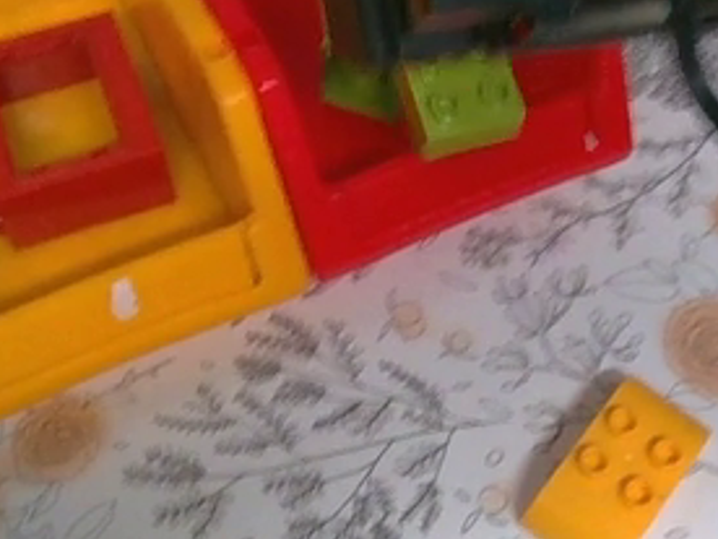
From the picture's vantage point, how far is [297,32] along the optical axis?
398 millimetres

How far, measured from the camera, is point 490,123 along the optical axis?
1.015ft

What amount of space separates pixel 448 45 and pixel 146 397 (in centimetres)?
16.0

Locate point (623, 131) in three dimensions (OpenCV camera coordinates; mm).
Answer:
(89, -46, 341)

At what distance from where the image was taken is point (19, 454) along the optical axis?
1.046 feet

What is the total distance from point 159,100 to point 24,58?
4.9 cm

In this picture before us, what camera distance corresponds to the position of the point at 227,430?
12.76 inches

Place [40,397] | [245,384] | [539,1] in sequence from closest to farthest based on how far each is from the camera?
[539,1] → [40,397] → [245,384]

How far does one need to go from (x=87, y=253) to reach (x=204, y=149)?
54 mm

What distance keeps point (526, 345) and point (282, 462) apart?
0.298ft

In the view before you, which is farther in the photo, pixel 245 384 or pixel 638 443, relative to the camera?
pixel 245 384

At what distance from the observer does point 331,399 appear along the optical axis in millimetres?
330

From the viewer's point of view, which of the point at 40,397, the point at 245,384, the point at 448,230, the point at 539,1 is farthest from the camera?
the point at 448,230

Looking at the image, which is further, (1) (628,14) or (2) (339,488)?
(2) (339,488)

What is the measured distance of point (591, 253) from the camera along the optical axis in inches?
14.10

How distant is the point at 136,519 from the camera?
310 millimetres

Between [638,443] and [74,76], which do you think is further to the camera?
[74,76]

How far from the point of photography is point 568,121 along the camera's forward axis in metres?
0.334

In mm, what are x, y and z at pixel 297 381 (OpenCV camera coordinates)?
(-20, 37, 333)

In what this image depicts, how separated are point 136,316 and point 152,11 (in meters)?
0.102

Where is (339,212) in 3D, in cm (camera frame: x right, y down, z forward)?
(-0.6, -1.7, 31.3)

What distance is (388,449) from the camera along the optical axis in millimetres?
322

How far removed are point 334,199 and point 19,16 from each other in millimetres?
165
